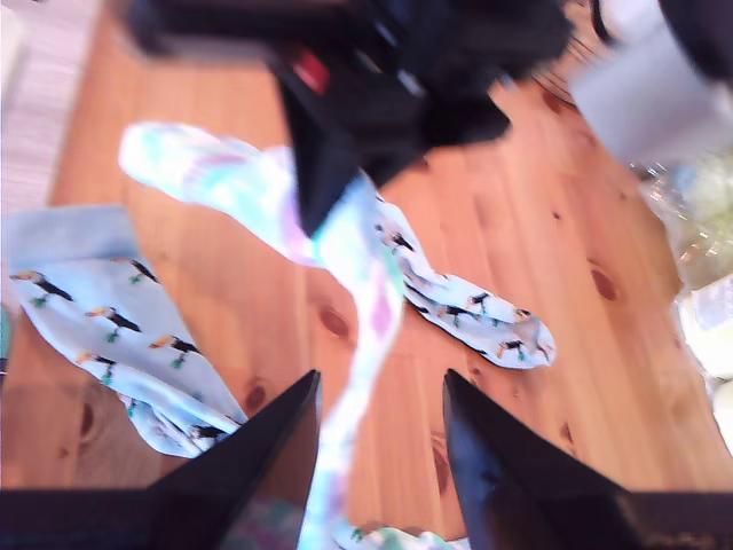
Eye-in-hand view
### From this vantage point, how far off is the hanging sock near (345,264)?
8 in.

